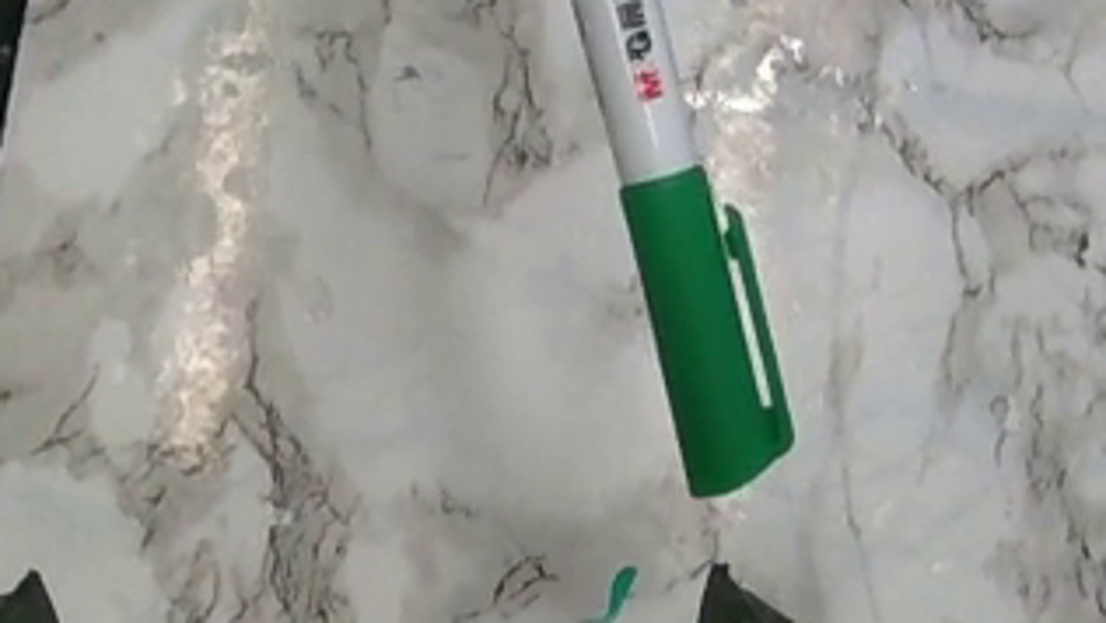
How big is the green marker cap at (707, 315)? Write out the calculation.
Physical size ≈ 4.0 cm
Edges: (675, 176), (748, 486)
Size in pixels = √((748 - 675)² + (486 - 176)²) = 318 px
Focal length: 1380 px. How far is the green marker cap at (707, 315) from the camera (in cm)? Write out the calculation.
Depth = focal length × physical size / size in pixels = 1380 × 4.0 / 318 = 17.4 cm
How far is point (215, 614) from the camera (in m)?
0.280
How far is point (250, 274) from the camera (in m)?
0.290
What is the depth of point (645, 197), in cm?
16.7
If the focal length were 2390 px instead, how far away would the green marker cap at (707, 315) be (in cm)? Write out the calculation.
Depth = focal length × physical size / size in pixels = 2390 × 4.0 / 318 = 30.1 cm
